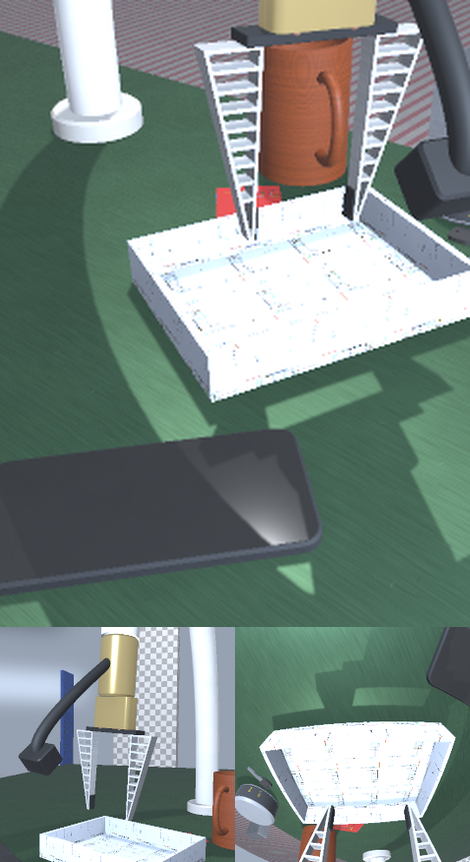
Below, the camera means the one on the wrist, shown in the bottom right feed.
How far to the side of the end effector does the can at [256, 804] lie? No need to be exact. Tell me briefly.
From here, 17 centimeters to the left.
Along the line the hand is pointing, how far ahead of the fingertips does the can at [256, 804] lie? No need to be exact. Tell me briefly.
Around 2 centimeters to go.
How far in the gripper's pointing direction does the tray at [359, 768] lie beyond the fingertips? No need to be exact. Tell me briefly.
Looks like 6 centimeters.
Does aligning the hand with the tray at [359, 768] involve moving right? Answer yes or no.
no
